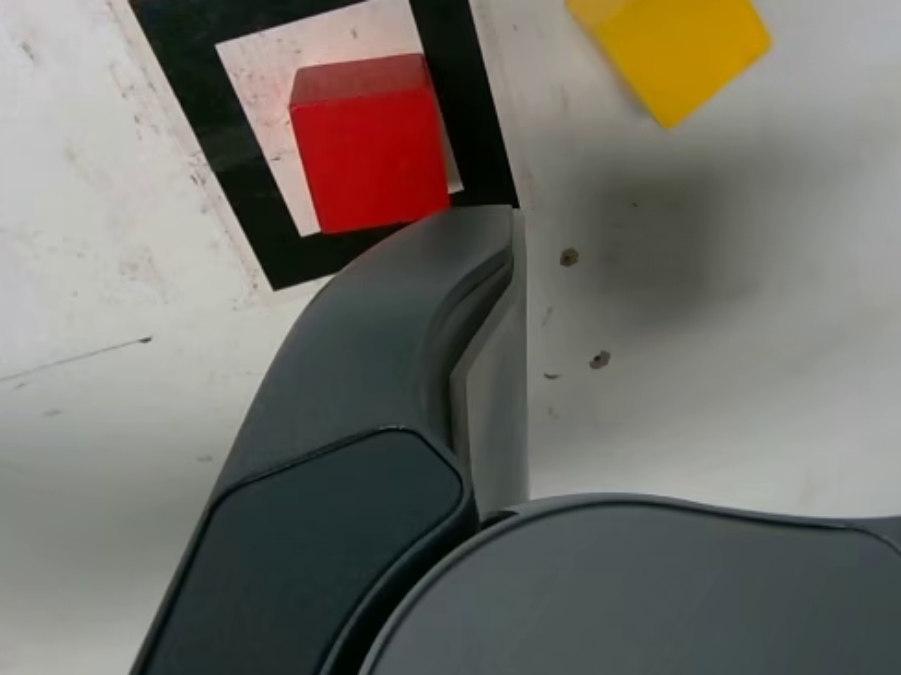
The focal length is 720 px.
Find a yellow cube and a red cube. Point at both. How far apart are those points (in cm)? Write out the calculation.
Yellow cube: at (666, 8), depth ≈ 20.4 cm
Red cube: at (363, 115), depth ≈ 20.3 cm
Difference across the image ≈ 9.1 cm
Depth difference = 20.4 - 20.3 = 0.1 cm
Straight-line distance = √(difference across the image² + depth difference²) = √(9.1² + 0.1²) = 9.1 cm
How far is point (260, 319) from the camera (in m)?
0.28
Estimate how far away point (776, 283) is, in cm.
31.3
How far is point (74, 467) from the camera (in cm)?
30.2
